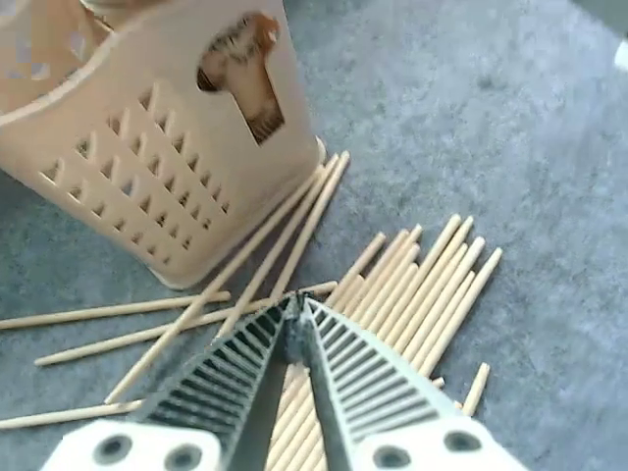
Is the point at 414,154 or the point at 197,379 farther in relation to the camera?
the point at 414,154

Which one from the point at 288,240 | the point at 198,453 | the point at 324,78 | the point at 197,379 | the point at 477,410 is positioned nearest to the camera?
the point at 198,453

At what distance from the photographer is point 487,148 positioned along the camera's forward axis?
285mm

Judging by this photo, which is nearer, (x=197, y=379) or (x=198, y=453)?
(x=198, y=453)

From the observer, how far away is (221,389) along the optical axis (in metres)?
0.09

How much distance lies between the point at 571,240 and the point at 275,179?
0.17 m

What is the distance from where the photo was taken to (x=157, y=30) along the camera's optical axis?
16.7 centimetres

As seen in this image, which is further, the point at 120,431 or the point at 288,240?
the point at 288,240

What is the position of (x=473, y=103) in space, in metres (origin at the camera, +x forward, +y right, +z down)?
(0.306, 0.110, -0.090)

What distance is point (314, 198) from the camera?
29.2 centimetres

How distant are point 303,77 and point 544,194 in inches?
7.82

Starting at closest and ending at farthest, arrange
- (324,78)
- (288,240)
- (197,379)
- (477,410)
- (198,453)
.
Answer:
(198,453), (197,379), (477,410), (288,240), (324,78)

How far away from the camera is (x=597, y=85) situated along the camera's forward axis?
28.9cm

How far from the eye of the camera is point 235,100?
227mm

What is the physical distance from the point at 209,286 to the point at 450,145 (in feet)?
0.59

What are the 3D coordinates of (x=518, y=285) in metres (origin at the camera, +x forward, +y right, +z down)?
(0.240, 0.110, 0.027)

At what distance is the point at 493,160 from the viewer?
11.03 inches

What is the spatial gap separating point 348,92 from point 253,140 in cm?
12.1

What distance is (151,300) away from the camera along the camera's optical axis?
283 mm

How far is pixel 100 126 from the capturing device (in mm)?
174

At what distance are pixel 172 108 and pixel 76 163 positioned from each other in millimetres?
46

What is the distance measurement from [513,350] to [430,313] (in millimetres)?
44

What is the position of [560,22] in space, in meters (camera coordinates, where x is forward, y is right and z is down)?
(0.326, 0.181, -0.157)
